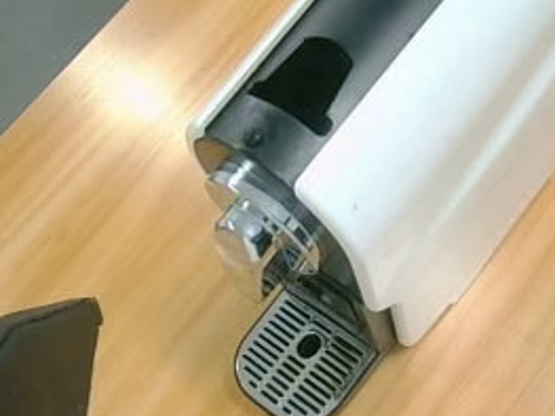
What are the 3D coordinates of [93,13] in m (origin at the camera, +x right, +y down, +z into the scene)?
(-0.474, -0.491, 1.839)

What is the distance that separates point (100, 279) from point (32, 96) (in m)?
1.366

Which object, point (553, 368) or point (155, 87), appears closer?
point (553, 368)

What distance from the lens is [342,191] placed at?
250 mm

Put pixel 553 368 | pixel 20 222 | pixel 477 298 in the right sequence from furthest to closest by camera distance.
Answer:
pixel 20 222
pixel 477 298
pixel 553 368

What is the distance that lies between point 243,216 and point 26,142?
382 millimetres

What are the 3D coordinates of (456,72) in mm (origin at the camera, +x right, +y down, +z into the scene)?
(74, -55, 271)

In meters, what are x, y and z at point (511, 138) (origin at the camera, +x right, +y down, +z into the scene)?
(0.121, -0.036, 0.329)

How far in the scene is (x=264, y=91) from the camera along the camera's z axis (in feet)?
0.889

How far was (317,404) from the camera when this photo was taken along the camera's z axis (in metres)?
0.390

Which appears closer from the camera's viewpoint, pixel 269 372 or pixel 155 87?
pixel 269 372

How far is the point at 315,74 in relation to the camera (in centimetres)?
26.9

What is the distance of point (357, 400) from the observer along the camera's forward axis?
1.343 feet

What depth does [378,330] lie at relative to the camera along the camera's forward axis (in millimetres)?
368

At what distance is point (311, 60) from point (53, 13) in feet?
5.800

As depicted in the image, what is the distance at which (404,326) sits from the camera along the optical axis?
371 millimetres

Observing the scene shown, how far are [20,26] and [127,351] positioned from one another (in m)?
1.624

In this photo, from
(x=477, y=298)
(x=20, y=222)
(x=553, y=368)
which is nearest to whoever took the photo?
(x=553, y=368)

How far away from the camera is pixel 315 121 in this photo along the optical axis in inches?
10.25

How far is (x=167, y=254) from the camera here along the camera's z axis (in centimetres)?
50.6

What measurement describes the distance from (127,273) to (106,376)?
84mm

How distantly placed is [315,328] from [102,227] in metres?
0.214

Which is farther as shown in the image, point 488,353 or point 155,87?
point 155,87
